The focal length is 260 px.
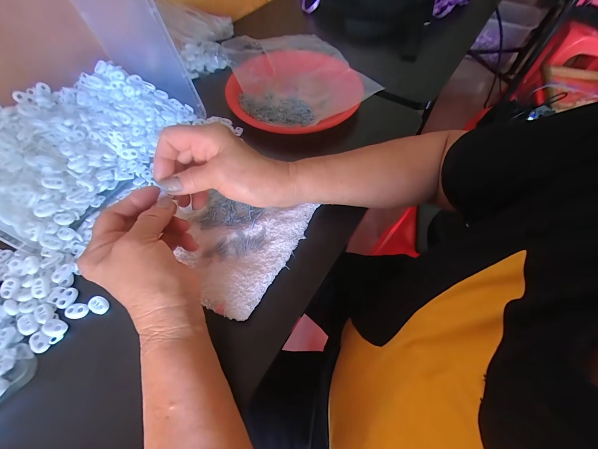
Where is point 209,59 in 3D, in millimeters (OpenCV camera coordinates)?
(-174, -322, 517)

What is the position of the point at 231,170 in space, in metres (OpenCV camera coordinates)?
(-0.061, -0.048, 0.238)

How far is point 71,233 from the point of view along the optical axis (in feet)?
1.04

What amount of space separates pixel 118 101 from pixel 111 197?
157 mm

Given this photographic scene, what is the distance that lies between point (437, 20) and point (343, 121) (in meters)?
0.47

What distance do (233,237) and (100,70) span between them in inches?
13.53

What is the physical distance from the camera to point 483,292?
7.96 inches

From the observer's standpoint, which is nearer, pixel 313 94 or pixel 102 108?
pixel 102 108

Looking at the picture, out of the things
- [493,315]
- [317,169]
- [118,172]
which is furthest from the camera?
[118,172]

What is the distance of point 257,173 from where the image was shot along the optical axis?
250 millimetres

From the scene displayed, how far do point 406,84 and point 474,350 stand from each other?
0.58 metres

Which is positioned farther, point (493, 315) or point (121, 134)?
point (121, 134)

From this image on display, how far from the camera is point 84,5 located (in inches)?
13.89

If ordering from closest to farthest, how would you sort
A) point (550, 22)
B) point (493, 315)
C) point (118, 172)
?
point (493, 315)
point (118, 172)
point (550, 22)

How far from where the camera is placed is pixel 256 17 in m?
0.71

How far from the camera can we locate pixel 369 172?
11.75 inches

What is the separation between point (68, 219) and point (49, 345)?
14.2 centimetres

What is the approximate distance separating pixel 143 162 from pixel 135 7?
187 mm

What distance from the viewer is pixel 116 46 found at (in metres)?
0.39

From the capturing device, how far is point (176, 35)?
45.7 centimetres

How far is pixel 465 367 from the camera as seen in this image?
0.18m

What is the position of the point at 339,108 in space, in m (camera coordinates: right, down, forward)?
(0.069, -0.197, 0.451)
